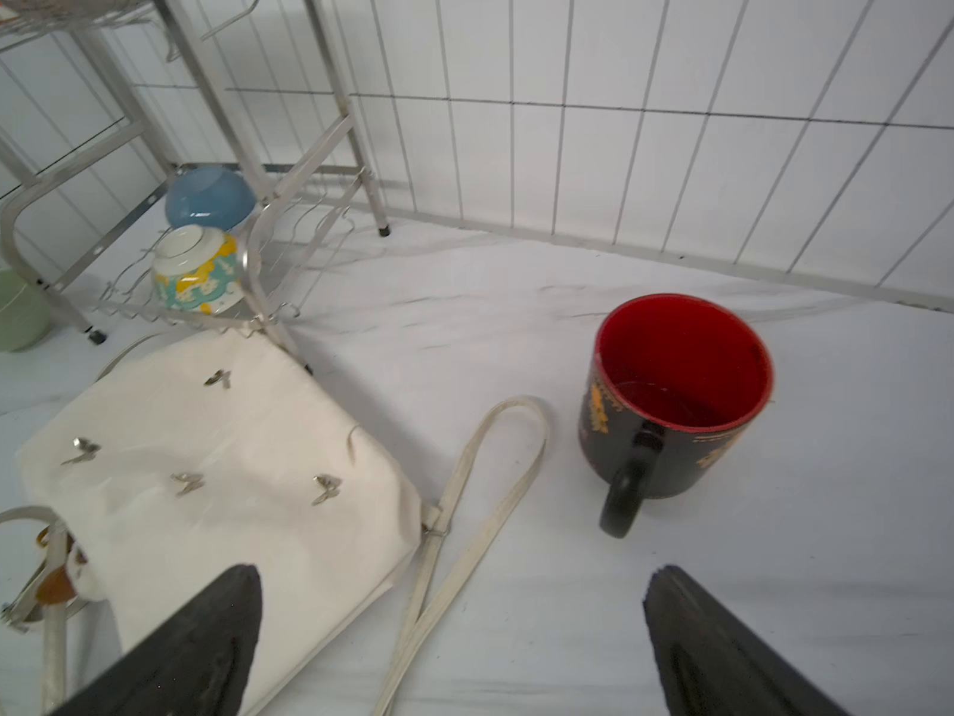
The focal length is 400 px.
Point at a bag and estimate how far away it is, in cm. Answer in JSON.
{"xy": [219, 471], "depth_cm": 34.1}
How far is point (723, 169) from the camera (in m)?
0.377
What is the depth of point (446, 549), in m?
0.321
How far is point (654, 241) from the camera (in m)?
0.461
